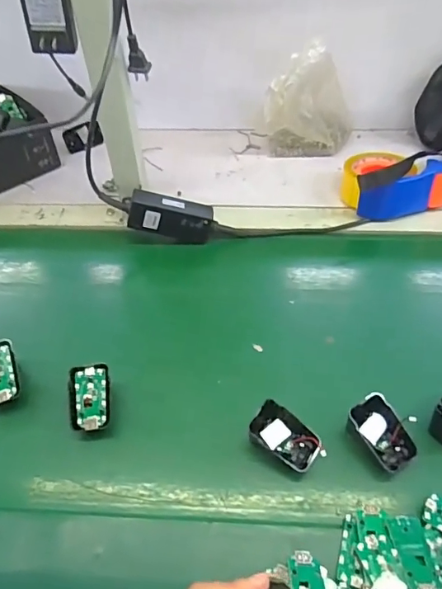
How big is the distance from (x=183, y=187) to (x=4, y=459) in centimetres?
47.8

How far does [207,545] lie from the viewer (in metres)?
0.41

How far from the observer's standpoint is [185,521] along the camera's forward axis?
0.42 metres

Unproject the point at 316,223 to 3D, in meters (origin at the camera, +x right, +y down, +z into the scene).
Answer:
(0.143, -0.106, 0.689)

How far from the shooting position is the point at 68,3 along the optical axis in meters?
0.48

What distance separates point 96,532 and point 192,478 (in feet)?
0.91

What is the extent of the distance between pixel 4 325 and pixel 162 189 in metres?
0.32

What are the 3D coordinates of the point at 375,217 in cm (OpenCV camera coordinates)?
(22.4, -11.2, 66.6)

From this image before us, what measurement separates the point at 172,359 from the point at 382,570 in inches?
16.55

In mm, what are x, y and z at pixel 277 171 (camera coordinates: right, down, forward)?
(95, -207, 776)

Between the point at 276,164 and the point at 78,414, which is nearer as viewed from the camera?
the point at 78,414

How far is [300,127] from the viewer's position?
75.7 cm

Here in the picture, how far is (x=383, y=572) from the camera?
1.243ft

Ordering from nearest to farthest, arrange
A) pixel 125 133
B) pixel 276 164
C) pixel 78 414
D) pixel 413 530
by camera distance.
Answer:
pixel 413 530 < pixel 78 414 < pixel 125 133 < pixel 276 164

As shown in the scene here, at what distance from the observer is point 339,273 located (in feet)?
2.06

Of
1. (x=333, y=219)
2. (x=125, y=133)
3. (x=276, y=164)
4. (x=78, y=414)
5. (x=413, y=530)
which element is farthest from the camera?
(x=276, y=164)

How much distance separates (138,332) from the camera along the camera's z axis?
2.344 ft

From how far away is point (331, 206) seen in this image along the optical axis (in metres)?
0.71

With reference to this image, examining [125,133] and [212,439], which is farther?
[212,439]

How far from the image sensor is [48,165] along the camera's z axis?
0.79 meters

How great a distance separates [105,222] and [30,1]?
30.1cm

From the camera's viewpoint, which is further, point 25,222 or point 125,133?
point 25,222

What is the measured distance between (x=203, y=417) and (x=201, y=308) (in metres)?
0.17
